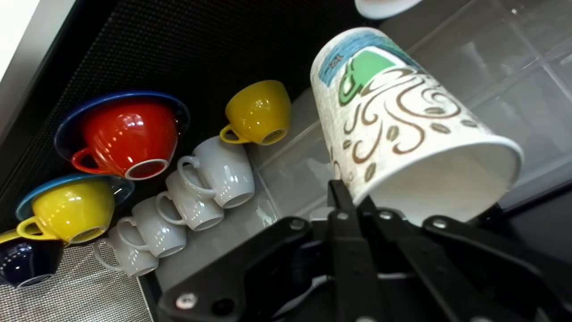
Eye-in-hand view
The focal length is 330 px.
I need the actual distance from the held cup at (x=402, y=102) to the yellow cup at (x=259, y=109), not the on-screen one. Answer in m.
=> 0.293 m
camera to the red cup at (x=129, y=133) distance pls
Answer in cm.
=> 32.3 cm
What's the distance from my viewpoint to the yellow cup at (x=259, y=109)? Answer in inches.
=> 16.8 in
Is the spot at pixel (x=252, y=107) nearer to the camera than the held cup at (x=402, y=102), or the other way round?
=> the held cup at (x=402, y=102)
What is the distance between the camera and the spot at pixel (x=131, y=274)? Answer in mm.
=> 623 mm
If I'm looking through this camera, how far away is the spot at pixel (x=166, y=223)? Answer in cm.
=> 58.2 cm
